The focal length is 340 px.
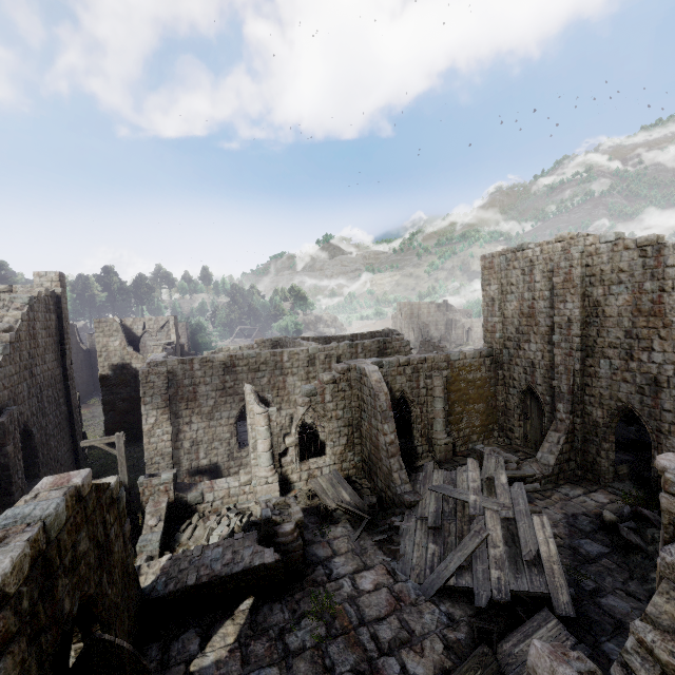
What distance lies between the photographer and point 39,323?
1847cm

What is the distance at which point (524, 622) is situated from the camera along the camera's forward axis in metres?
9.22

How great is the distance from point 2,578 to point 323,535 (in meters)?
11.3

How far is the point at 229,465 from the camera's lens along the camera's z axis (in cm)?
1944

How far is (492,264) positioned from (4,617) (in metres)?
23.0

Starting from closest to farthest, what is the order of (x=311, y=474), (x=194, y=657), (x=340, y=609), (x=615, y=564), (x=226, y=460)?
(x=194, y=657) < (x=340, y=609) < (x=615, y=564) < (x=311, y=474) < (x=226, y=460)

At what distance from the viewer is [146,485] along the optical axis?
1450 centimetres

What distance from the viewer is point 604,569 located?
11.0m

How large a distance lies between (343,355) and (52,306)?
58.9 ft

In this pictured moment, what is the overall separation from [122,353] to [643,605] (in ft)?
112

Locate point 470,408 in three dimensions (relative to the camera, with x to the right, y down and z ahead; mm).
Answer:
(8184, 4367, 20703)

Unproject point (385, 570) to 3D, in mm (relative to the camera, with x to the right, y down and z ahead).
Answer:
(1628, 7892, 11453)

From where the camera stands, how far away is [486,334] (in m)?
21.8

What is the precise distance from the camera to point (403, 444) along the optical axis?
19266mm

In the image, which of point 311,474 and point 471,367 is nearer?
point 311,474

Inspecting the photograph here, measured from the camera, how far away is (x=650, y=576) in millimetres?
10383

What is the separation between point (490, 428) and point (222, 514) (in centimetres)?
1631

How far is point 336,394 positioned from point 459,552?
8678 millimetres

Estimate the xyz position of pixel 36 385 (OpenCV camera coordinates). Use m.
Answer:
(-15.64, 2.49, 17.53)

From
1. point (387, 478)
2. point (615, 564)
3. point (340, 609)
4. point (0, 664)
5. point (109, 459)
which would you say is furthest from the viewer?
point (109, 459)

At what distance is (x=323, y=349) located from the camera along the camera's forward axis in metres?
21.3

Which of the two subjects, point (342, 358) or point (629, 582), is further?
point (342, 358)

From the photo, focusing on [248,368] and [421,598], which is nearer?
[421,598]
